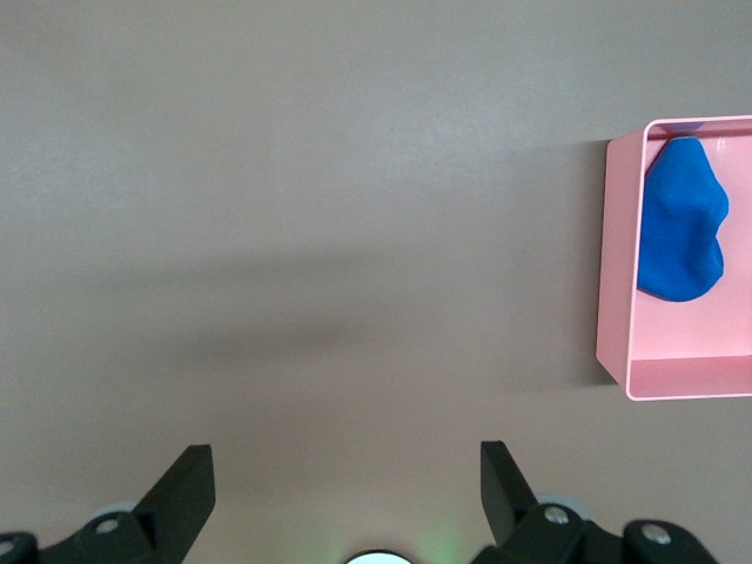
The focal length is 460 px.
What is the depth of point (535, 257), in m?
0.607
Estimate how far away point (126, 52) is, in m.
0.561
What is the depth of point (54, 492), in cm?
69.4
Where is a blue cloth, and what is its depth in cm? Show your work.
Pixel: (685, 202)
Edges: (678, 301), (690, 137)
Apparent size = sqrt((690 - 678)^2 + (301 - 137)^2) = 164 px
Physical size: about 20.6 cm
Depth = focal length * physical size / apparent size = 460 * 20.6 / 164 = 57.8 cm
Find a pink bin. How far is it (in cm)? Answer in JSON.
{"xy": [664, 349], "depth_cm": 62.8}
